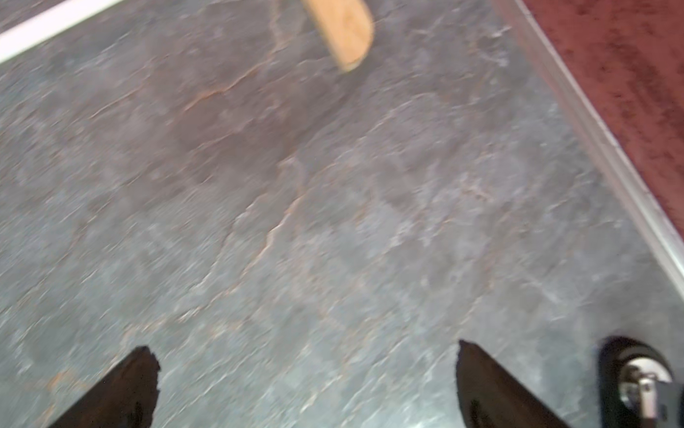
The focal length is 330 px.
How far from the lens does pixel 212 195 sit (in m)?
0.202

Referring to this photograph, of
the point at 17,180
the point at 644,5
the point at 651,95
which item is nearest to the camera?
the point at 17,180

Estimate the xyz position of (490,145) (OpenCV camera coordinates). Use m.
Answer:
(0.095, -0.043, 0.225)

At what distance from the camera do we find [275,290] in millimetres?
203

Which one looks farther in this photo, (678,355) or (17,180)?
(678,355)

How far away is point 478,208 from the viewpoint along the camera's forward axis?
0.727 ft

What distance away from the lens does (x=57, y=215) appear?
190 millimetres

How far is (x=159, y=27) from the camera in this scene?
0.669 ft

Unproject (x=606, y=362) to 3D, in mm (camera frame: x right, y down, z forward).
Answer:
(150, 78, 221)

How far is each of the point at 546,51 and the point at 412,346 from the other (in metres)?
0.250

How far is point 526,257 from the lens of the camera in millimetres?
223

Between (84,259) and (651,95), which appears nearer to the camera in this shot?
(84,259)

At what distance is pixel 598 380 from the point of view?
0.729 feet

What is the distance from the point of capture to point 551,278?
22.4 centimetres

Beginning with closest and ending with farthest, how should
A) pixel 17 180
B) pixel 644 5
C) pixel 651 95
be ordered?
1. pixel 17 180
2. pixel 644 5
3. pixel 651 95

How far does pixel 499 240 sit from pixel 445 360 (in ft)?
0.247

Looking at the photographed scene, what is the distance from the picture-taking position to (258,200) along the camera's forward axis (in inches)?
8.06

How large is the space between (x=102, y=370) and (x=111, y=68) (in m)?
0.179

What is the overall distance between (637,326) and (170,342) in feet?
0.915

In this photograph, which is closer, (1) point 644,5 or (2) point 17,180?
(2) point 17,180

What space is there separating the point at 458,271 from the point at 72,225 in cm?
24.3

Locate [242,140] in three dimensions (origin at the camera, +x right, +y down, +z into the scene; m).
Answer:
(-0.065, -0.045, 0.205)

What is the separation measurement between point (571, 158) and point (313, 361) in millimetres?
203
